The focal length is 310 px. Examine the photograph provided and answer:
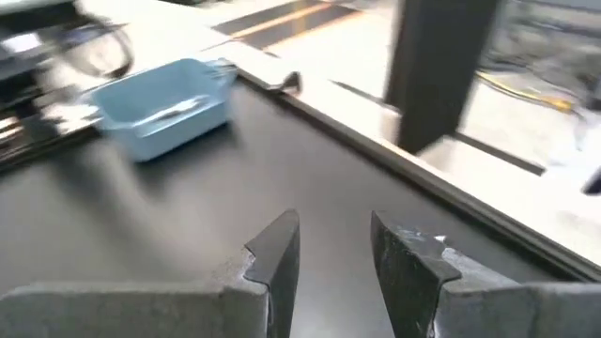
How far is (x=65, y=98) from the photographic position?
584mm

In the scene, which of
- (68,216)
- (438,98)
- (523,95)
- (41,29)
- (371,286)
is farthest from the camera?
(523,95)

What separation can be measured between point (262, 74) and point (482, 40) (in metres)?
0.921

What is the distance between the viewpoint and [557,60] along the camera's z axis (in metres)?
2.292

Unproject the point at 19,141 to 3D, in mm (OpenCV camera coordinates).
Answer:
(-467, -51, 493)

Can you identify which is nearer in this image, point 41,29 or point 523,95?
point 41,29

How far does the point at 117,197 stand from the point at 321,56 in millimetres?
2713

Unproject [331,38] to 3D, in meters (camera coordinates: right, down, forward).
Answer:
(0.295, -1.401, 3.184)

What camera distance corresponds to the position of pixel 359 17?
3.681 meters

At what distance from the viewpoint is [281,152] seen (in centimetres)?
48.2

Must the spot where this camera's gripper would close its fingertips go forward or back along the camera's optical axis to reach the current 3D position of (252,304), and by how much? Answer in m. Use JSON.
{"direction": "back", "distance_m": 0.059}

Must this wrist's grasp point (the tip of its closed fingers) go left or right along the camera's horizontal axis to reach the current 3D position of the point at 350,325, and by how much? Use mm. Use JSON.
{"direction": "right", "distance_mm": 34}

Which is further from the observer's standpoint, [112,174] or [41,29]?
[41,29]

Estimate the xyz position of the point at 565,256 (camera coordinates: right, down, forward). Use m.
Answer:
(0.283, 0.091, 0.325)

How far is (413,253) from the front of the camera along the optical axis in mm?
71

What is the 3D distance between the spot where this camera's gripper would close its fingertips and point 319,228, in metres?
0.266

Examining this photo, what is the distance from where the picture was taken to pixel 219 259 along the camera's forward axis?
347 mm

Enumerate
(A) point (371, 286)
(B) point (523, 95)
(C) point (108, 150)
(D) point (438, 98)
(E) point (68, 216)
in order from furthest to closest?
1. (B) point (523, 95)
2. (D) point (438, 98)
3. (C) point (108, 150)
4. (E) point (68, 216)
5. (A) point (371, 286)

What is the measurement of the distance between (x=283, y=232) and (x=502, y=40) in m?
3.085

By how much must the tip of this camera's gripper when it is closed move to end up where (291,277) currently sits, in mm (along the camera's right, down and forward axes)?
(-14, 12, -22)

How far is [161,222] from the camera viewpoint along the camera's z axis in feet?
1.287

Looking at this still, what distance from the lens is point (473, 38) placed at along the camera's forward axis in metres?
1.115

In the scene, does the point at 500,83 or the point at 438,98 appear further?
the point at 500,83

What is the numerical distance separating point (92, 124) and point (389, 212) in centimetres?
52.4

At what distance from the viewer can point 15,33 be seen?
711mm

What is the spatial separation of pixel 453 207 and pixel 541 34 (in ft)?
9.023

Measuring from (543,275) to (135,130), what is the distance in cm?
54.4
